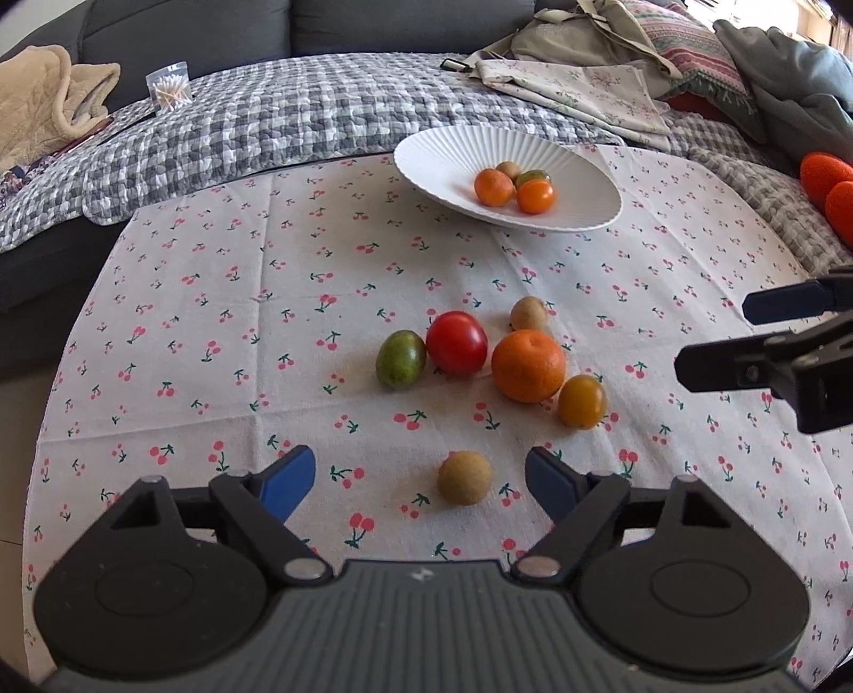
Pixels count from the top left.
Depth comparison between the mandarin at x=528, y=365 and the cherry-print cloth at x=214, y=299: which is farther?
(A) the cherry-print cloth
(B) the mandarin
A
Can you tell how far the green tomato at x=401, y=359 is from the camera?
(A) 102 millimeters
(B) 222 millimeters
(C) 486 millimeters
B
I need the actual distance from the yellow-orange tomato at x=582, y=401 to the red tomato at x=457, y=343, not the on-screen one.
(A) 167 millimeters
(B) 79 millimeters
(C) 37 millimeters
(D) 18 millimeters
B
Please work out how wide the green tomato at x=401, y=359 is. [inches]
1.1 inches
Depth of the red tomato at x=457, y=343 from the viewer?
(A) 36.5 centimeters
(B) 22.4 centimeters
B
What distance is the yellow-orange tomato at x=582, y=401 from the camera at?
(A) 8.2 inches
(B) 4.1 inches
A
